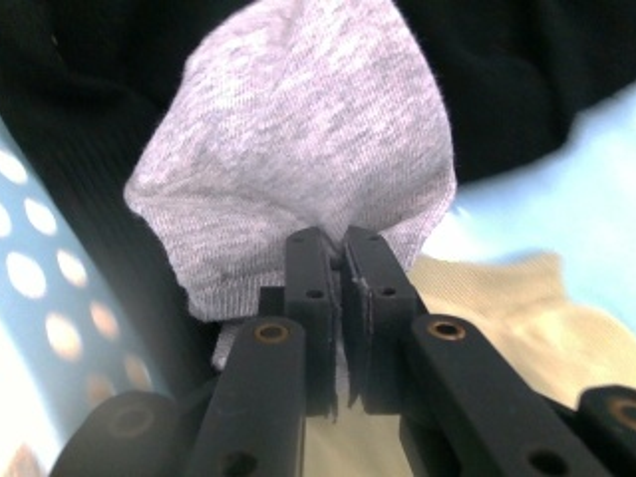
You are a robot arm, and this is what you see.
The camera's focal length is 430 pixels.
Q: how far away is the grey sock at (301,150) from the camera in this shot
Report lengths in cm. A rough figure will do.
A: The depth is 9 centimeters.
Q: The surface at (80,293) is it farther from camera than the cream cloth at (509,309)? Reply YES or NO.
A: NO.
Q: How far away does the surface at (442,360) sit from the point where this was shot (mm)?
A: It's about 63 millimeters away.
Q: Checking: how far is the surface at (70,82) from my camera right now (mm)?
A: Maybe 113 millimeters.
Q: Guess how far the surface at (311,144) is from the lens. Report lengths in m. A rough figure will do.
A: Somewhere near 0.09 meters.
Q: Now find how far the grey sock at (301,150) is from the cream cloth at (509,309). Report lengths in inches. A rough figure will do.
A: 4 inches
